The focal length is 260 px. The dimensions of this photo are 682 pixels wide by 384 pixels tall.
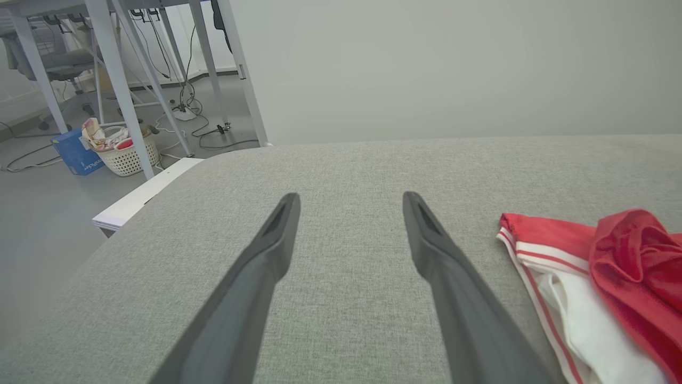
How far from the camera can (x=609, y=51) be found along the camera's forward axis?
1.575ft

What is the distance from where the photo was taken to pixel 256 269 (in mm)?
70

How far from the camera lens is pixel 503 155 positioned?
1.141 feet

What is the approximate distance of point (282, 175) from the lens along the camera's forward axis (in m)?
0.36

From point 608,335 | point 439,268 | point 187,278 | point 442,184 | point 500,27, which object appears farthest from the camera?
point 500,27

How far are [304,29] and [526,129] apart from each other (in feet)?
1.81

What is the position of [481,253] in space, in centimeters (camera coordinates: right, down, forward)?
(12.1, 6.0, 21.9)

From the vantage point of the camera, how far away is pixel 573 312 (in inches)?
5.83

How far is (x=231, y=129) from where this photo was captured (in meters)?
1.59

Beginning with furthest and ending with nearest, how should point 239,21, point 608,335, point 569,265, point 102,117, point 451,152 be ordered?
point 102,117 → point 239,21 → point 451,152 → point 569,265 → point 608,335

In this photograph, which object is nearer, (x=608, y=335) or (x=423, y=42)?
(x=608, y=335)

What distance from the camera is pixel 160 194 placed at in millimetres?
394

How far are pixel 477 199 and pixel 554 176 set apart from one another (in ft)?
0.35

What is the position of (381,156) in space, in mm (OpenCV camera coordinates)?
(60, -39, 380)

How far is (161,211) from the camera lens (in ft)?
1.12

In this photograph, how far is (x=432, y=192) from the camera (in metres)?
0.29

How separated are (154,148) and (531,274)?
5.050 feet

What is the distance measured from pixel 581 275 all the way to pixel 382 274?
0.453 ft

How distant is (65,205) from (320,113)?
4.316 feet

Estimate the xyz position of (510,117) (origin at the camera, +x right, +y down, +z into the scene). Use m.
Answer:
(0.389, -0.150, 0.586)

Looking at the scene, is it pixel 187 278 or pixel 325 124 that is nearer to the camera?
pixel 187 278

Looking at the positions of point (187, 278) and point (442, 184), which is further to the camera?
point (442, 184)

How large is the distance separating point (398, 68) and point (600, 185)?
0.42m
